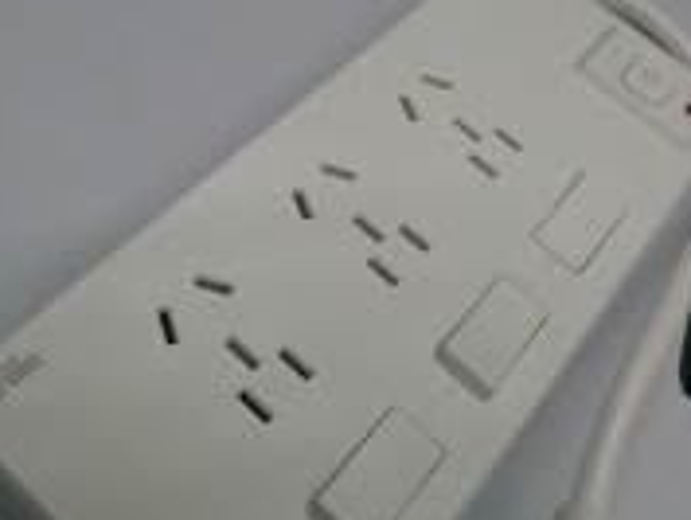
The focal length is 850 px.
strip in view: yes
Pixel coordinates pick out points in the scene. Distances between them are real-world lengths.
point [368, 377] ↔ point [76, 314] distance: 60 mm
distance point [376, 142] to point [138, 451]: 95 mm
